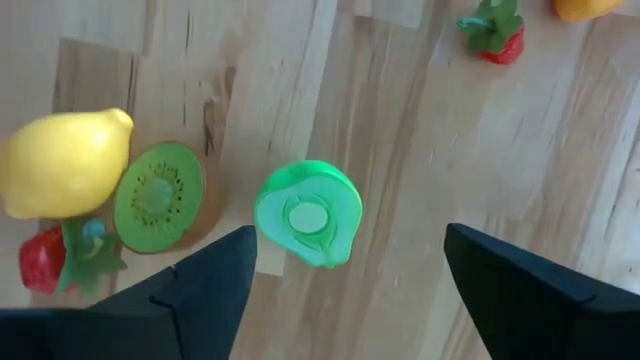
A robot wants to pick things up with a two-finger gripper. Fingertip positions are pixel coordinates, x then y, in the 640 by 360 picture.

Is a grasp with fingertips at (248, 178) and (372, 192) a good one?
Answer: Yes

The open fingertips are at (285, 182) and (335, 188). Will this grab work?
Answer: No

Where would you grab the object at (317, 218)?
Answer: [[265, 265], [362, 150]]

